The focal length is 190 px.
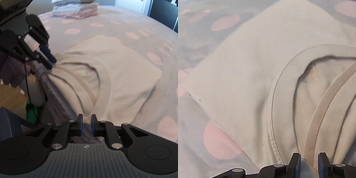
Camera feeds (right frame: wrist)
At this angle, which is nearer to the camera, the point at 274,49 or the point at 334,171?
the point at 334,171

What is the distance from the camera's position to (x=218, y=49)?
274 millimetres

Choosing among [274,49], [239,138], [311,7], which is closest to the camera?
[239,138]

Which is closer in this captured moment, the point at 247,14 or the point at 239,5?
the point at 247,14

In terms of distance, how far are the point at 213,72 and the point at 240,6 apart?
0.288 meters

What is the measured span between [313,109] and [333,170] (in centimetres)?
8.9

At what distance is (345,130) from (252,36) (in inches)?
7.35

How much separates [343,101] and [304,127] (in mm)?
51

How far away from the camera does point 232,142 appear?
0.703ft

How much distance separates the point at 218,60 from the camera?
0.258 metres

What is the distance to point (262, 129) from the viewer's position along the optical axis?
18.4cm

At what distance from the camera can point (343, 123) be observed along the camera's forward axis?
17.6 centimetres

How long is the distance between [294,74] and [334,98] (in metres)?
0.051

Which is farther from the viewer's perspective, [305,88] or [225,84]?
[225,84]

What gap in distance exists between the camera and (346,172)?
0.290 ft

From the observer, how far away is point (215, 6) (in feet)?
1.705

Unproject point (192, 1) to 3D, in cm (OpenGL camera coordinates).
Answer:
(-31.0, 34.5, -65.4)

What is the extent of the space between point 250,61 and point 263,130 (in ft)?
0.311

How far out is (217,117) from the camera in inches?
7.96

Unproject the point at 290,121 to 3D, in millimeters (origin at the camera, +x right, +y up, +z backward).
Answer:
(22, -31, -179)

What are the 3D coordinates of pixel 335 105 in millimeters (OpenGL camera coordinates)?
(70, -16, -184)

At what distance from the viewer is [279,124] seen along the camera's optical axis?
180mm

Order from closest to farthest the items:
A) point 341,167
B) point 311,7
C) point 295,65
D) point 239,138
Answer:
point 341,167 < point 239,138 < point 295,65 < point 311,7
